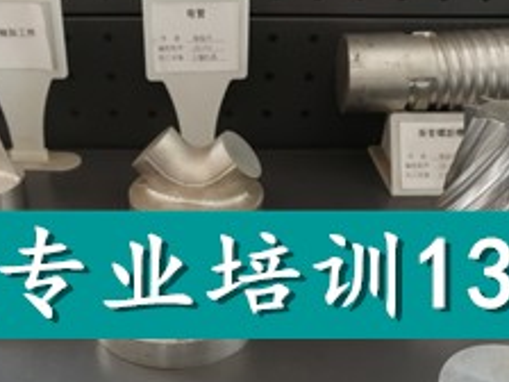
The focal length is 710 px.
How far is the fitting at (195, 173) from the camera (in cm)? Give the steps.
Edge pixels: (133, 168), (261, 168)
True span ≈ 6.9 cm
Span in pixels = 261 - 133 = 128 px
Distance = focal length · true span / span in pixels = 710 · 6.9 / 128 = 38.3 cm
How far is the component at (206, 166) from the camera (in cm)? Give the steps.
Edge pixels: (133, 167), (261, 167)
True span ≈ 6.9 cm
Span in pixels = 261 - 133 = 128 px
Distance = focal length · true span / span in pixels = 710 · 6.9 / 128 = 38.3 cm
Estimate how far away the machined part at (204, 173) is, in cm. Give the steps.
Edge pixels: (132, 165), (261, 165)
True span ≈ 7.0 cm
Span in pixels = 261 - 132 = 129 px
Distance = focal length · true span / span in pixels = 710 · 7.0 / 129 = 38.5 cm
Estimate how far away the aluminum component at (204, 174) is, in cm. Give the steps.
Edge pixels: (132, 165), (261, 166)
True span ≈ 7.0 cm
Span in pixels = √((261 - 132)² + (166 - 165)²) = 129 px
Distance = focal length · true span / span in pixels = 710 · 7.0 / 129 = 38.5 cm
